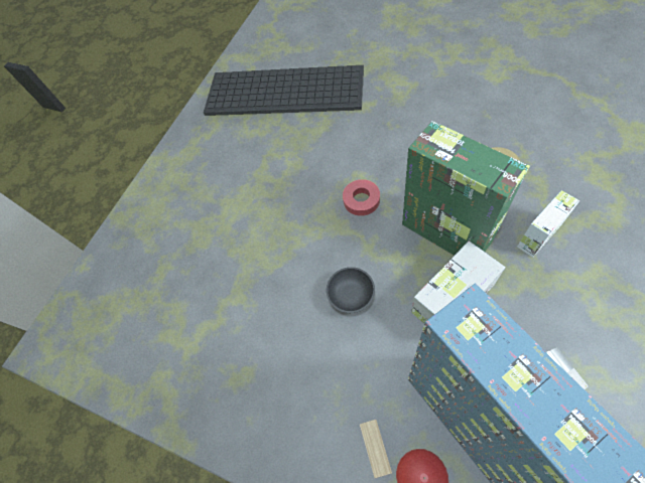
Q: Distance from camera: which is greater, the bowl at x=350, y=290 or pixel x=388, y=137?
A: pixel x=388, y=137
Q: How far is the box at x=457, y=280 from the bowl at x=350, y=290? [mm] Digits only.
A: 177
Q: Hey, which is nearer the camera, the box at x=457, y=280 or the keyboard at x=286, y=91?
A: box
